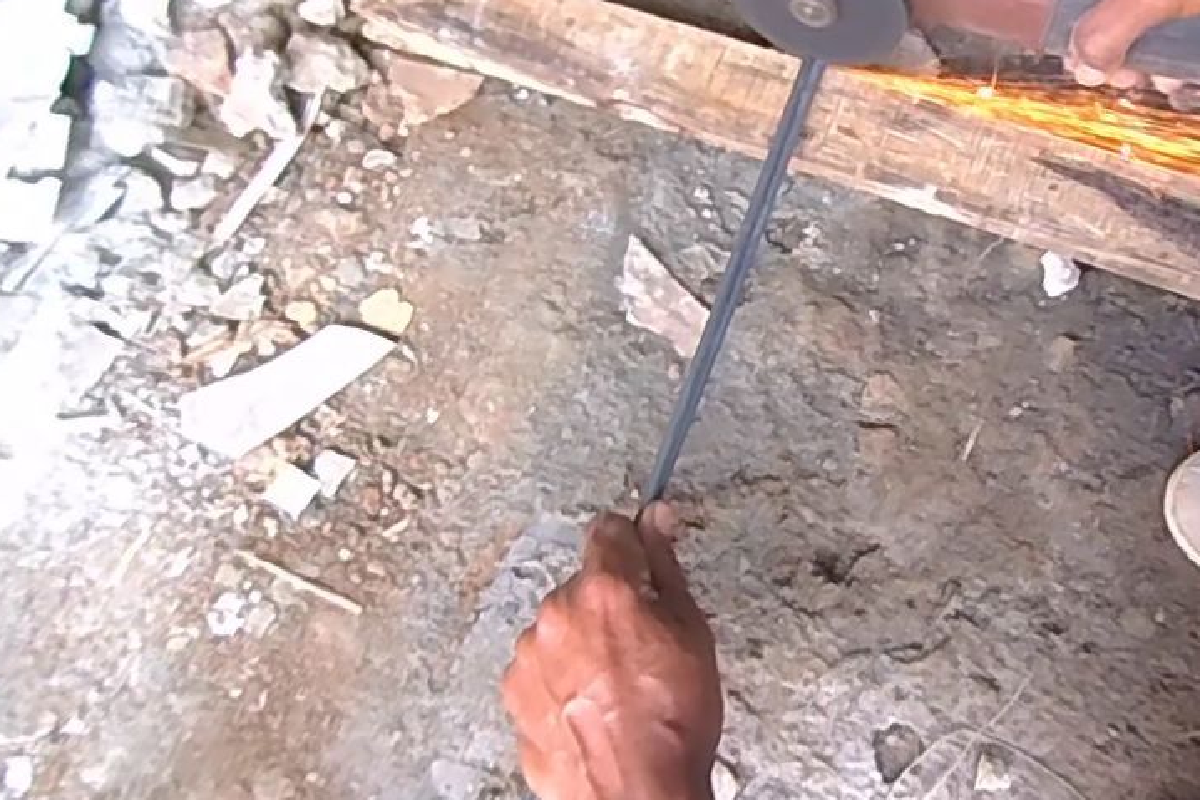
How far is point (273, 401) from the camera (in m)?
0.56
